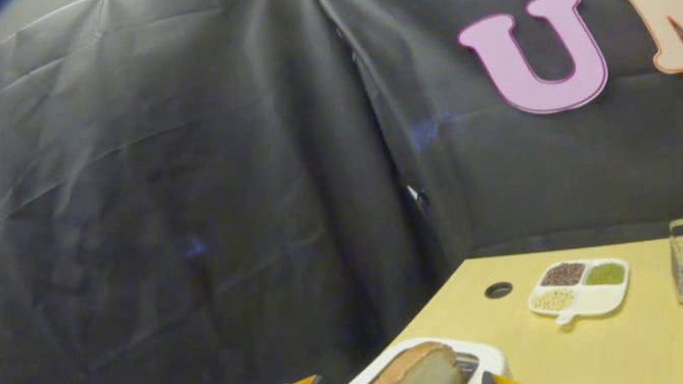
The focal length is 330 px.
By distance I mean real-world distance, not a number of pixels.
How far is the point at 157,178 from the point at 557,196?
882mm

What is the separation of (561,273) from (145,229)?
78.6 cm

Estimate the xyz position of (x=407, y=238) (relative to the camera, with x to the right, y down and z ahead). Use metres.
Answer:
(0.178, 0.144, 0.891)

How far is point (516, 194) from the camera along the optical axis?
0.76 metres

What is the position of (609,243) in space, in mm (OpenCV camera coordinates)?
(630, 114, 602)

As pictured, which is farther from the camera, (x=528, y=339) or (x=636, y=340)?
(x=528, y=339)

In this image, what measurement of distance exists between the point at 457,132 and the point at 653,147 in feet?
1.62

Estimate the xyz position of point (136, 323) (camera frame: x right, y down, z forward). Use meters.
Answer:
(-0.401, 0.249, 0.498)

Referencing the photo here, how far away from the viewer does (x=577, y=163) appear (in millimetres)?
630

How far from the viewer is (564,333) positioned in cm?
35.9

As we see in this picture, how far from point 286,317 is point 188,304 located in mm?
223

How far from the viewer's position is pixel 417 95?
88.2 cm

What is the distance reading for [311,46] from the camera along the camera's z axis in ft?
2.98

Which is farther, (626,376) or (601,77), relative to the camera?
(601,77)

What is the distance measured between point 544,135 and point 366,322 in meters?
0.70

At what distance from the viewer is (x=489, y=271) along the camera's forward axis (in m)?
0.69

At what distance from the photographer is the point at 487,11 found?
666mm

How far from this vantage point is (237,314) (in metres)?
0.62

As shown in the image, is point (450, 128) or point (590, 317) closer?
point (590, 317)

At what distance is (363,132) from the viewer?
2.910ft

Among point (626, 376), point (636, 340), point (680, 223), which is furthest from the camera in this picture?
point (680, 223)

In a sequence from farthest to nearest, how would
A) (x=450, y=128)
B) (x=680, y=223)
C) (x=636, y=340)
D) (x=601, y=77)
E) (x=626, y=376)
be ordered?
(x=450, y=128) → (x=601, y=77) → (x=680, y=223) → (x=636, y=340) → (x=626, y=376)

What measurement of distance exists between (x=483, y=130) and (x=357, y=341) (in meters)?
0.69
